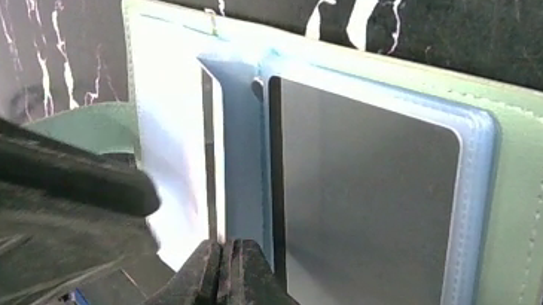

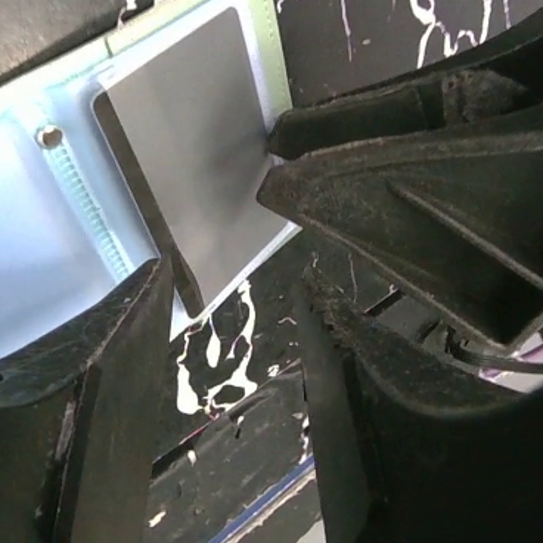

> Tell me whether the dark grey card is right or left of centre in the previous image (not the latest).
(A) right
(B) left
A
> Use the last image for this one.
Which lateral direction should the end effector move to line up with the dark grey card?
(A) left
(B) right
A
